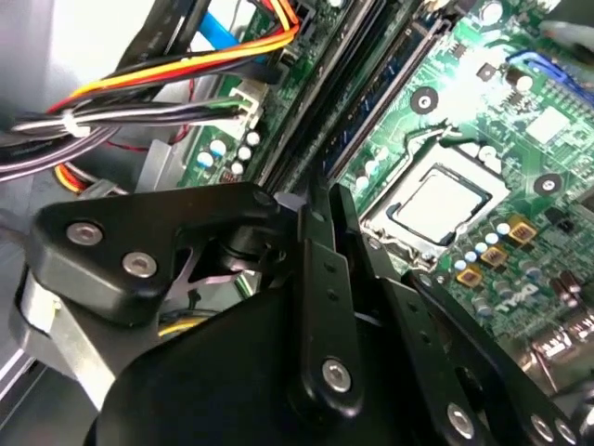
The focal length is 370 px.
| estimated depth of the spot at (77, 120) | 4.7 inches. |
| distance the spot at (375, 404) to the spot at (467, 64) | 5.4 inches. |
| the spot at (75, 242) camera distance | 2.8 inches. |
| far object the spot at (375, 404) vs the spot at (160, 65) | The spot at (160, 65). |
